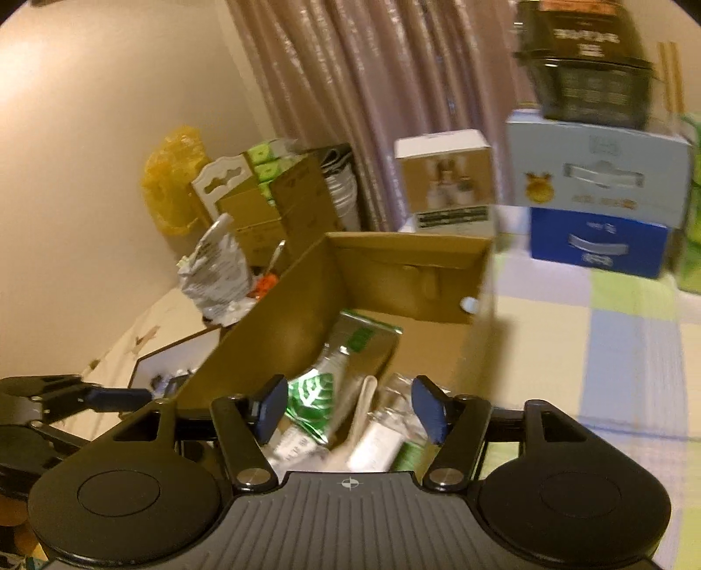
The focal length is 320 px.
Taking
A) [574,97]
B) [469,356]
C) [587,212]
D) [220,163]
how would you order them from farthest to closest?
[220,163]
[587,212]
[574,97]
[469,356]

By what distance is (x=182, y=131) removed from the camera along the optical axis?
1219 mm

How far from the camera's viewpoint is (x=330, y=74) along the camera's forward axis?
50.12 inches

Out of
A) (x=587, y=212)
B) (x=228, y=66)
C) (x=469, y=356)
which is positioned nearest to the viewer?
(x=469, y=356)

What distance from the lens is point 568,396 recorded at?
27.6 cm

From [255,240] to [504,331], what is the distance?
96.4 centimetres

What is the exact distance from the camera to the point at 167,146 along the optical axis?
117.1 centimetres

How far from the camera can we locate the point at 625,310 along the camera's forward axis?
317 millimetres

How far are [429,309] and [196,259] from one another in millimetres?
829

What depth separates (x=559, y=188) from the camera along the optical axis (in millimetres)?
356

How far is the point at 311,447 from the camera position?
29.5 centimetres

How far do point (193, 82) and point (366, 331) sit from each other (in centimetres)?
169.7

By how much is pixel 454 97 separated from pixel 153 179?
1.312 meters

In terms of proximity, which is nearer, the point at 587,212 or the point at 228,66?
the point at 587,212

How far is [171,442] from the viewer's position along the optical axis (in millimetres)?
64

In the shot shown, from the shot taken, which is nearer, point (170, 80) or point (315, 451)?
point (315, 451)

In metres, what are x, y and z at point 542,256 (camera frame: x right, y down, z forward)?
(0.299, -0.073, 0.439)

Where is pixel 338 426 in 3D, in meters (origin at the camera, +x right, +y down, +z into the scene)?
(-0.010, 0.120, 0.306)

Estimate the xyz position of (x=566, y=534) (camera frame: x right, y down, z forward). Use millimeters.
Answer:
(36, 38, 35)

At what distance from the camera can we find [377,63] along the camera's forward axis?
46.31 inches

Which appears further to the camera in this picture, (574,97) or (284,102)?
(284,102)

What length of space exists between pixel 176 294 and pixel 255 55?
1366mm

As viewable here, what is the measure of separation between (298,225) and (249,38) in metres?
1.242
